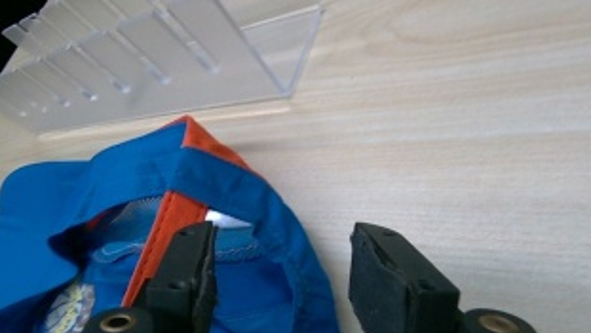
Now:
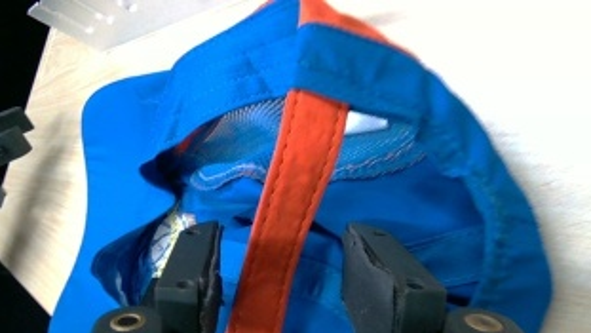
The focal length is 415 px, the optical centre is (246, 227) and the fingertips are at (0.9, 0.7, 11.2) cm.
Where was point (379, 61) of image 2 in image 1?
[234, 179]
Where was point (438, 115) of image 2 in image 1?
[272, 219]
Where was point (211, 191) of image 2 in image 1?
[109, 264]
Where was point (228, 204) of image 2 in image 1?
[122, 277]
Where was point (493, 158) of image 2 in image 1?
[306, 252]
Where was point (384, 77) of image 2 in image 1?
[237, 189]
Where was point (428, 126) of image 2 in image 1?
[263, 226]
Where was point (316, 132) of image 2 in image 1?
[182, 222]
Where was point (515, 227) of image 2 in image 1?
[317, 301]
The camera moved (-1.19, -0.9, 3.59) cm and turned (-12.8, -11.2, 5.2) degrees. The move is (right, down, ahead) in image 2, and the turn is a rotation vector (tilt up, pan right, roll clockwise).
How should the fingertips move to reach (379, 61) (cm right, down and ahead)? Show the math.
In image 1: (234, 179)
Lens distortion: small
Corrected for the turn = (234, 179) rotated by (12.8, 11.2, -5.2) degrees = (308, 77)
Parallax in x = 308 − 379 = -71 px
Pixels from centre = 308 − 246 = 62 px
Depth = (focal length × move right − pixels from centre × move ahead) ÷ parallax = (415 × (-1.19) − 62 × 3.59) ÷ (-71) = (-493.85 − 222.58) ÷ (-71) = -716.43 ÷ (-71) = 10.1 cm
Right of the camera = (x − centre x) × depth ÷ focal length = (379 − 246) × 10.1 ÷ 415 = 3.2 cm
Down from the camera = (y − centre y) × depth ÷ focal length = (61 − 227) × 10.1 ÷ 415 = -4.0 cm
From the fingertips = (right, down, depth) − fingertips = (3.2, -4.0, 10.1) − (0.9, 0.7, 11.2) = (2.3, -4.7, -1.1) cm
Would closing now pinch that exact spot? no
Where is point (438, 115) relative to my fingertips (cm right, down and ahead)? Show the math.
In image 1: (272, 219)
Lens distortion: small
Corrected for the turn = (272, 219) rotated by (12.8, 11.2, -5.2) degrees = (353, 116)
Parallax in x = 353 − 438 = -85 px
Pixels from centre = 353 − 246 = 107 px
Depth = (focal length × move right − pixels from centre × move ahead) ÷ parallax = (415 × (-1.19) − 107 × 3.59) ÷ (-85) = (-493.85 − 384.13) ÷ (-85) = -877.98 ÷ (-85) = 10.3 cm
Right of the camera = (x − centre x) × depth ÷ focal length = (438 − 246) × 10.3 ÷ 415 = 4.8 cm
Down from the camera = (y − centre y) × depth ÷ focal length = (115 − 227) × 10.3 ÷ 415 = -2.8 cm
From the fingertips = (right, down, depth) − fingertips = (4.8, -2.8, 10.3) − (0.9, 0.7, 11.2) = (3.9, -3.5, -0.9) cm
Would closing now pinch that exact spot? no
